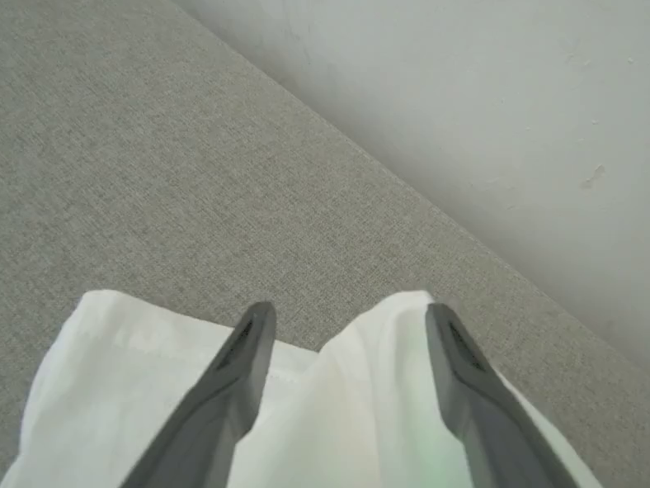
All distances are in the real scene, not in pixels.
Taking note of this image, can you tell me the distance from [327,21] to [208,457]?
0.951 feet

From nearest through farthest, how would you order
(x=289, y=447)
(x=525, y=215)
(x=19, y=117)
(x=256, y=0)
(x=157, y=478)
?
(x=157, y=478) → (x=289, y=447) → (x=19, y=117) → (x=525, y=215) → (x=256, y=0)

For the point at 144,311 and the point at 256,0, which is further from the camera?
the point at 256,0

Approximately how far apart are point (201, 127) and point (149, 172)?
3.5 centimetres

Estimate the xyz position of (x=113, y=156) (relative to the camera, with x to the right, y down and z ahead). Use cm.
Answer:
(-9.0, -3.7, 18.1)

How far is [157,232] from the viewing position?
0.166 meters

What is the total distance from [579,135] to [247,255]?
18.2 centimetres

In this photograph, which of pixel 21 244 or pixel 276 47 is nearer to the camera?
pixel 21 244

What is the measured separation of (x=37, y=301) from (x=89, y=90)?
0.349 feet

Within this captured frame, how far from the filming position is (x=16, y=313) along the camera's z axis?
0.142m

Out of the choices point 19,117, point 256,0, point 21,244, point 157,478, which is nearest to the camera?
point 157,478

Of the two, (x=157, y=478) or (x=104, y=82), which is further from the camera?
(x=104, y=82)

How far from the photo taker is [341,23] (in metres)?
0.279

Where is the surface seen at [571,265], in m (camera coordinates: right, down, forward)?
(0.166, 0.014, 0.266)

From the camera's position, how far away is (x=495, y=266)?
0.189 metres

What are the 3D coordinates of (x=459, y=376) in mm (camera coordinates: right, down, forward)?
(27, 27, 81)

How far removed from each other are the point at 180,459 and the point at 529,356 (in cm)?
15.0

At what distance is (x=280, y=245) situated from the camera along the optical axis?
17.3 centimetres

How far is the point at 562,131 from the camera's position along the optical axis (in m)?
0.214

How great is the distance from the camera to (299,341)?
153 millimetres

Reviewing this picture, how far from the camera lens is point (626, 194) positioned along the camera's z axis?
210mm

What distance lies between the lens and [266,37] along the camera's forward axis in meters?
0.347

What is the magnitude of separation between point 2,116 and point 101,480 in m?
0.157
